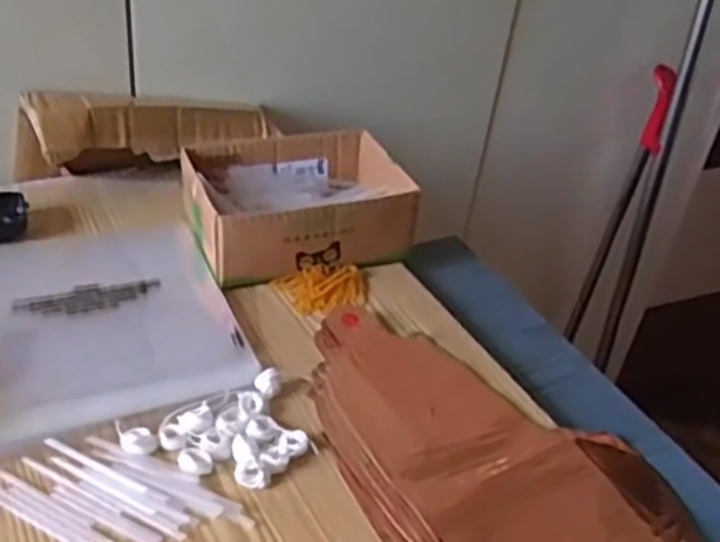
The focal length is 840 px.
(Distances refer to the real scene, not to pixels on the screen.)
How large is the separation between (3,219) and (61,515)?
33.1 centimetres

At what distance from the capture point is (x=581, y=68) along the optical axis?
4.527 ft

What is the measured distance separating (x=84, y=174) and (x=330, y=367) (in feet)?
1.184

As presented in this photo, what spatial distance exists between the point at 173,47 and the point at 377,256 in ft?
0.998

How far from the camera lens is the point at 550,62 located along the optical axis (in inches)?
54.92

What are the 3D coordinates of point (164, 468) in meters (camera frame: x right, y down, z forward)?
(-0.127, 0.128, 0.538)

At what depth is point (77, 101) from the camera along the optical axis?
78.0 centimetres

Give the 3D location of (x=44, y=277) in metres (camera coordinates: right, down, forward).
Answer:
(-0.260, 0.005, 0.682)

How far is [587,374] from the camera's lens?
0.693m

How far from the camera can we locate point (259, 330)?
2.194 feet

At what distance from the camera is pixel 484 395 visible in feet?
2.106

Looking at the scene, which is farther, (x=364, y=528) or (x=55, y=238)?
(x=55, y=238)

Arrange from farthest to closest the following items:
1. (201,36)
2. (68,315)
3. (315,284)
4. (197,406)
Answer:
(201,36) → (315,284) → (68,315) → (197,406)

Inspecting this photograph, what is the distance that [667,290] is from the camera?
7.189ft

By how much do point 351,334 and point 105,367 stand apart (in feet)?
0.621

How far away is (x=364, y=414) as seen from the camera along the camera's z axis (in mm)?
603

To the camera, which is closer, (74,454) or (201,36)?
(74,454)

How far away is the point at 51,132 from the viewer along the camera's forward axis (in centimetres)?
75.3

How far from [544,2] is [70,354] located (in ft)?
3.264

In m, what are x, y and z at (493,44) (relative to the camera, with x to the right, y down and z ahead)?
(0.161, -0.273, 1.031)

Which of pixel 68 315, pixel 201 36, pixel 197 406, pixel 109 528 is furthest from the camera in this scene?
pixel 201 36

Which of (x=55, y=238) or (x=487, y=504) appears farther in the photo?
(x=55, y=238)

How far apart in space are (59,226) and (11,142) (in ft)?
0.330
